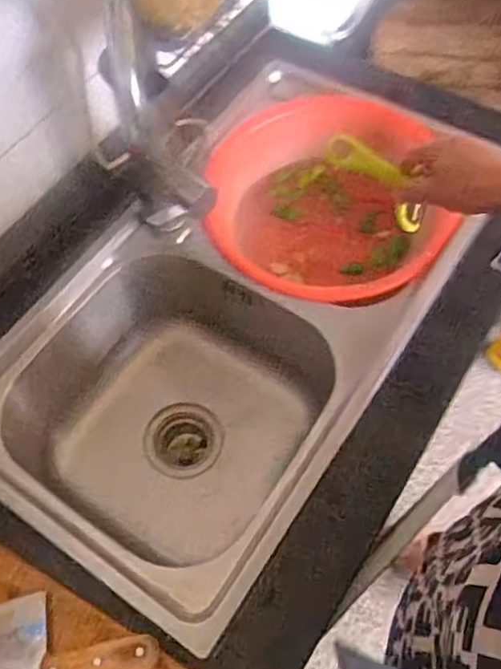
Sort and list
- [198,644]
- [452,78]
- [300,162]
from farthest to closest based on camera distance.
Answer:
[452,78] > [300,162] > [198,644]

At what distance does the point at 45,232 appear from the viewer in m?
0.77

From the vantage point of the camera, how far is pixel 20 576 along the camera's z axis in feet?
1.88

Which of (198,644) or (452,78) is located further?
(452,78)

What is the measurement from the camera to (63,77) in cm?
68.2

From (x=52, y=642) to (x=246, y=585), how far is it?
18.4 centimetres

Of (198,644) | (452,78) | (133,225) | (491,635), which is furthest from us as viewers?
(452,78)

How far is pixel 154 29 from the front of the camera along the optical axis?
0.59m

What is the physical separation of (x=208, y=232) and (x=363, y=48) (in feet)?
2.40

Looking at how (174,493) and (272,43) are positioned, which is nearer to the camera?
(174,493)

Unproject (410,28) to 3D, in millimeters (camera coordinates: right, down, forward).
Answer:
(307, -587, 1197)

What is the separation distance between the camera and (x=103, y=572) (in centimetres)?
58.4

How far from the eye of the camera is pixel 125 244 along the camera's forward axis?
801 millimetres

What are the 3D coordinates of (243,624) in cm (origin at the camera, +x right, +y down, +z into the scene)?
(-0.7, 27.4, 57.3)

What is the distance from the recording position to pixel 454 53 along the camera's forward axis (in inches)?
48.70

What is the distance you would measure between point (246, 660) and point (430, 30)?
117.6 cm

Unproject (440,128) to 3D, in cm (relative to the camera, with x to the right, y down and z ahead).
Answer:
(26.0, -28.2, 85.5)

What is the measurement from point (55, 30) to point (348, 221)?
467mm

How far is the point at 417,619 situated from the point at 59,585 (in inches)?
13.75

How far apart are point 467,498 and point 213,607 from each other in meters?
0.30

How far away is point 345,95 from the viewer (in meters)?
0.92

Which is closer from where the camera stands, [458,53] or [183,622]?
[183,622]

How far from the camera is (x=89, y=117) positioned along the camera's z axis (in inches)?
29.04
